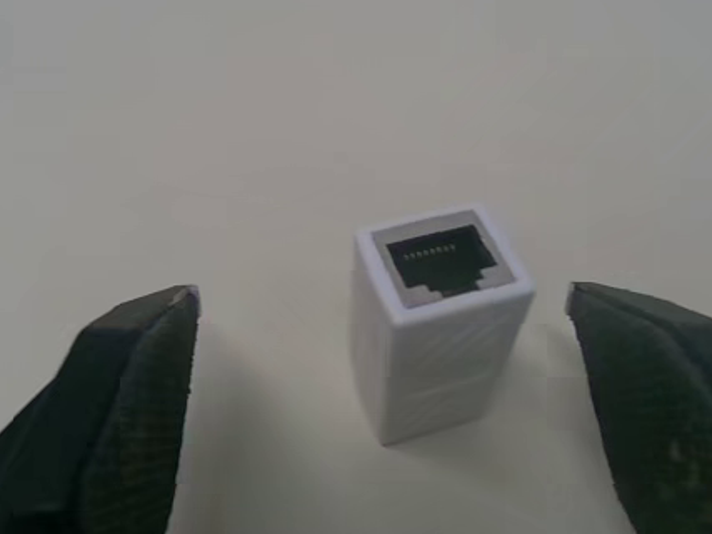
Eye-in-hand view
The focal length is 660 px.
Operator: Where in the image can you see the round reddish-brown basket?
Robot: I don't see the round reddish-brown basket anywhere in the frame.
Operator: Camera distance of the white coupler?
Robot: The camera is 0.088 m from the white coupler.
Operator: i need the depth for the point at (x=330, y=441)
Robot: Close to 0.108 m.
